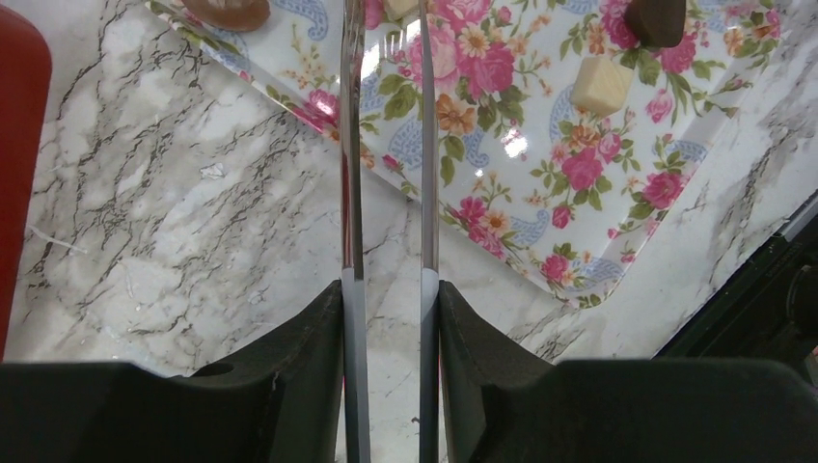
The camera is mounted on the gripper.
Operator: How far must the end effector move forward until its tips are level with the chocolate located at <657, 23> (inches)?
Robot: Measured along the approach axis, the fingertips are short of the chocolate located at <657, 23> by 5.8 in.
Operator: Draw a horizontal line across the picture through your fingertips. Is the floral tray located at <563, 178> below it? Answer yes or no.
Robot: No.
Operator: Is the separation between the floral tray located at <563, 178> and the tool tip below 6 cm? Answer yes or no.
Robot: no
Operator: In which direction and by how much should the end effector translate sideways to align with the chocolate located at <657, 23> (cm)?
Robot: The lateral shift required before the jaws line up with the chocolate located at <657, 23> is 14.0 cm right.
